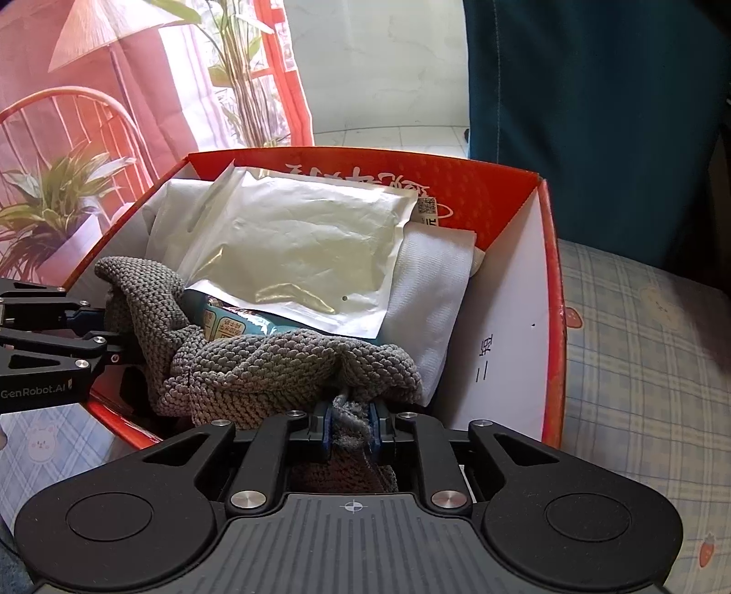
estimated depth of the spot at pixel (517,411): 12 centimetres
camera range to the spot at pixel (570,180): 29 centimetres
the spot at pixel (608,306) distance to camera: 27 centimetres
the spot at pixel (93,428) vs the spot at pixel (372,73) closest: the spot at pixel (93,428)
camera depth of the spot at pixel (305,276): 18 centimetres
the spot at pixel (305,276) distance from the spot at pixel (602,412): 24 centimetres
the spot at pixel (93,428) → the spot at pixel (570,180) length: 55 centimetres
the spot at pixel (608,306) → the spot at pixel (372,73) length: 176 centimetres
